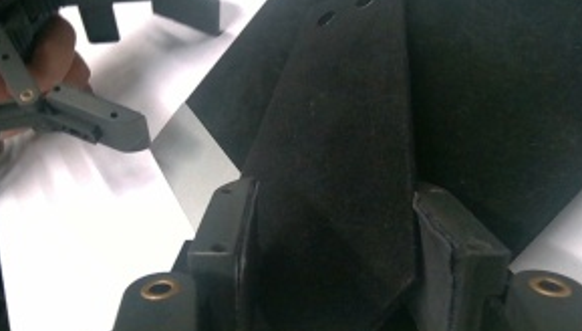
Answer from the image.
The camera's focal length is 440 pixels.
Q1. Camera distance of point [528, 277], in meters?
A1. 0.066 m

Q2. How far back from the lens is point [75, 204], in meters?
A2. 0.232 m

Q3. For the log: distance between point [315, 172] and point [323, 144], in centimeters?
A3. 0.9 cm

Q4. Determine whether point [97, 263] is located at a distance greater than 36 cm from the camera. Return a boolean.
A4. False

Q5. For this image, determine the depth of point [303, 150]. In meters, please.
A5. 0.118 m

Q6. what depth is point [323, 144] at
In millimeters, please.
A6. 115 mm

